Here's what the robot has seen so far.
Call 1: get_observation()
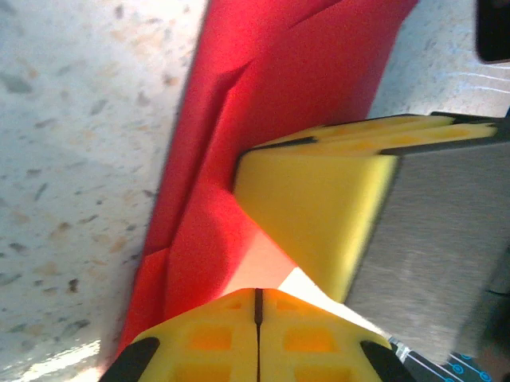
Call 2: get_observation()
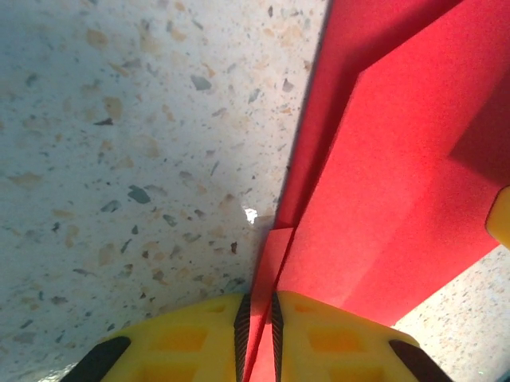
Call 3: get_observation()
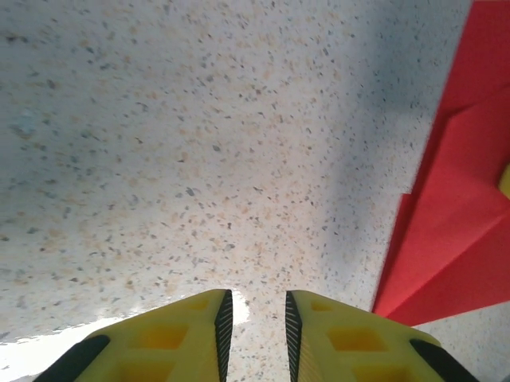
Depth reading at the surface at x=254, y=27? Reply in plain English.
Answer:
It's roughly 16.8 cm from the lens.
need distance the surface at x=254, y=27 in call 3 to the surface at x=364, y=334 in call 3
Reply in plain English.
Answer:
The distance is about 15.8 cm.
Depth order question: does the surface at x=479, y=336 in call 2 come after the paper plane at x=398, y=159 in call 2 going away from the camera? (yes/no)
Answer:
Yes.
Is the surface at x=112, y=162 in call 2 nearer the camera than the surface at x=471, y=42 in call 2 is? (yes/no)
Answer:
Yes.
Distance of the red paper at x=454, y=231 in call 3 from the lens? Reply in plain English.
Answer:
About 16.0 cm from the camera.
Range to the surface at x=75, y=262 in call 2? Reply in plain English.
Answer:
It's about 6.4 cm away.
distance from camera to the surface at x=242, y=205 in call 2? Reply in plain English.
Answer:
Depth: 7.9 cm.
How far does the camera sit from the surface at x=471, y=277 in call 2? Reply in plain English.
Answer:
The surface at x=471, y=277 in call 2 sits about 17.6 cm away.
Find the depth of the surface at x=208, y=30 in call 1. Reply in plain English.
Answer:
Close to 6.8 cm.
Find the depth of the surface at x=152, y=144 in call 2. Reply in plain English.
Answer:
About 6.3 cm from the camera.
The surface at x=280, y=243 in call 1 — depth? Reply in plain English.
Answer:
About 7.6 cm from the camera.
